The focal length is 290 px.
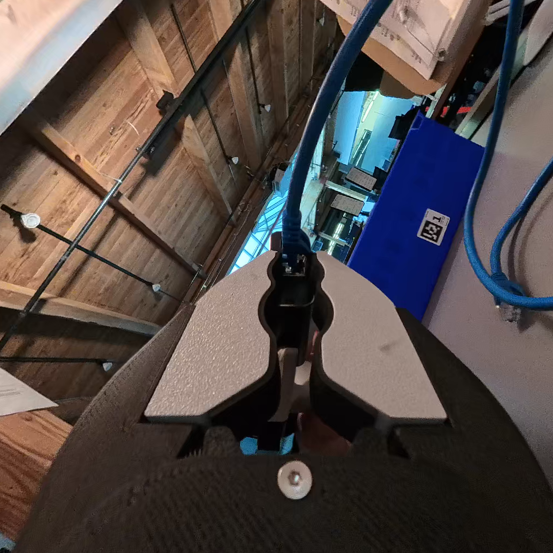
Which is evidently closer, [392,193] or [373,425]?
[373,425]

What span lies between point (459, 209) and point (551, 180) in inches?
6.25

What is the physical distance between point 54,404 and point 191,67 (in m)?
3.937

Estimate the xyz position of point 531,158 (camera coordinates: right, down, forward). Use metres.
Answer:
(0.222, -0.103, 0.240)

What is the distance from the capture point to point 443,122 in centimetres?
195.5

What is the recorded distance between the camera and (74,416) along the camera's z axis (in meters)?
4.010

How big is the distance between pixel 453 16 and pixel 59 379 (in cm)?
482.3

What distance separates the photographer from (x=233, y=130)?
5.013 m

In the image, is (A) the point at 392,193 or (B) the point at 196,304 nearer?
(B) the point at 196,304

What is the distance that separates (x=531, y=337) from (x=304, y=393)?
12.8 cm

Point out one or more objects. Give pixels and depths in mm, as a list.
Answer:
- blue bin [411, 212]: 350 mm

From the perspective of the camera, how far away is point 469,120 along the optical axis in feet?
1.868

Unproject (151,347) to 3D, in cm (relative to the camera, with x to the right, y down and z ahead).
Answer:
(-3.3, 1.9, 8.2)

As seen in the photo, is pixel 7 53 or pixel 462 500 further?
pixel 7 53

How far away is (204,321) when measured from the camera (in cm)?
9.0

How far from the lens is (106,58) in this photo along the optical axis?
2673 millimetres

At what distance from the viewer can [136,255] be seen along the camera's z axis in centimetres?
419.3

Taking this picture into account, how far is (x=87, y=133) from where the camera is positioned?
2.826 metres
